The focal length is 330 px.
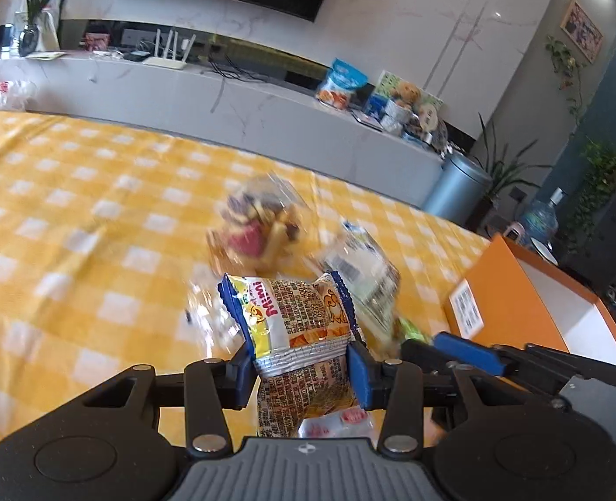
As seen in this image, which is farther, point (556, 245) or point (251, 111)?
point (556, 245)

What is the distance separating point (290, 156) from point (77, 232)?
1344 mm

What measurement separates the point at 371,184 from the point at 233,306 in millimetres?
1597

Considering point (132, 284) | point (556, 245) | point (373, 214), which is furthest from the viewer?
point (556, 245)

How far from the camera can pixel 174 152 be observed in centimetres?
41.6

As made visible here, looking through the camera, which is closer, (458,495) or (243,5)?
(458,495)

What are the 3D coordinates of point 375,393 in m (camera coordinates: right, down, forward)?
(0.023, 0.047, 0.099)

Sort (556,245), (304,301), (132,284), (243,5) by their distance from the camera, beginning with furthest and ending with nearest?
(556,245)
(243,5)
(132,284)
(304,301)

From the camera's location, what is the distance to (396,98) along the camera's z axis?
1.528 meters

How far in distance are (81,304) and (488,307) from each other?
36.8 cm

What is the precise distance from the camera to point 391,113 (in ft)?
5.049

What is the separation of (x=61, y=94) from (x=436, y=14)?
1.931m

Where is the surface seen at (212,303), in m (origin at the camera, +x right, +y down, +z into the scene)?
(-0.073, 0.040, 0.239)

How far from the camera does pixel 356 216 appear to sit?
461mm

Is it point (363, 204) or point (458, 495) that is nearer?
point (458, 495)

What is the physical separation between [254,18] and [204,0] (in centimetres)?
27.7

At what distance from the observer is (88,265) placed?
22.8 cm

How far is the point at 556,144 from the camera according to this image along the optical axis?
1.740 meters

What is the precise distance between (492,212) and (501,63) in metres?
0.973

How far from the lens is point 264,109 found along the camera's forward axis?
4.463 ft

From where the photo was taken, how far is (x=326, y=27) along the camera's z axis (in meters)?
1.336

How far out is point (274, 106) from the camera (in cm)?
135.5

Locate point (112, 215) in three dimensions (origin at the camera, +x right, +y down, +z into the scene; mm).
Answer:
(-194, -38, 282)
